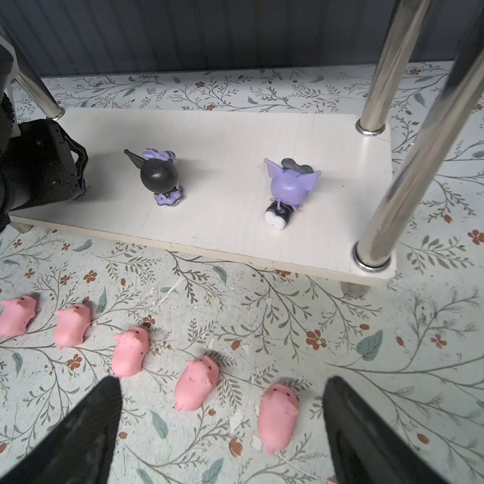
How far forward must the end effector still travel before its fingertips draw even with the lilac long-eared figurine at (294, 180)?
175 mm
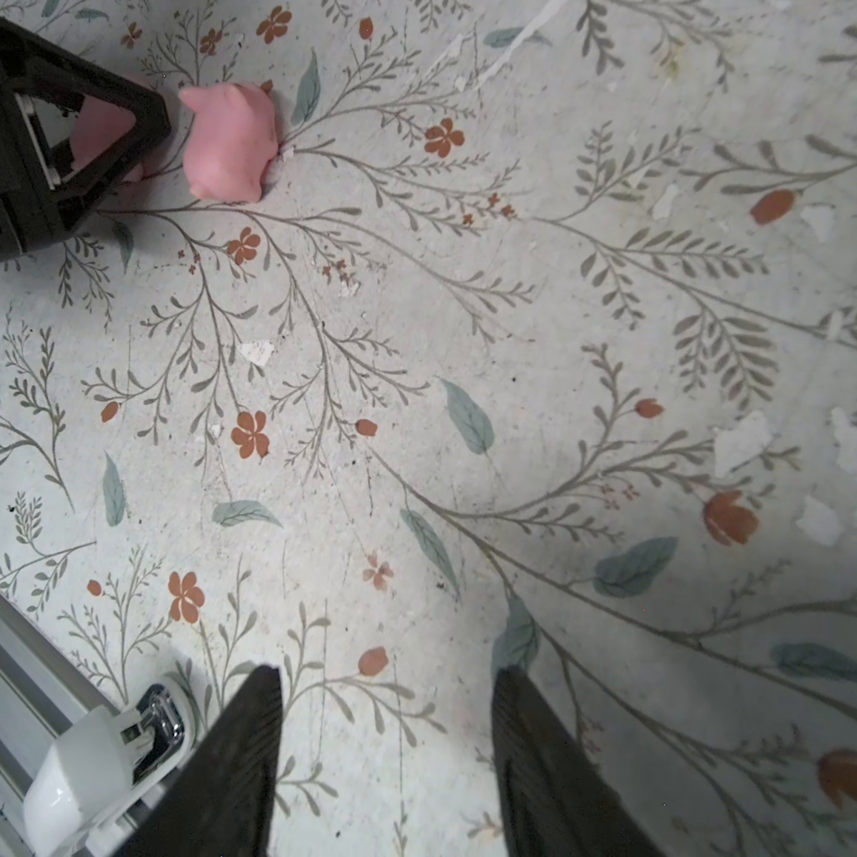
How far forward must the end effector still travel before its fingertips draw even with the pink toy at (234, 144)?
142 mm
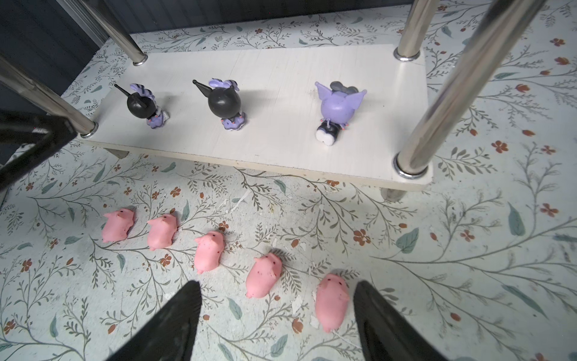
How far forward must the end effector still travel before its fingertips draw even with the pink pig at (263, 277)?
88 mm
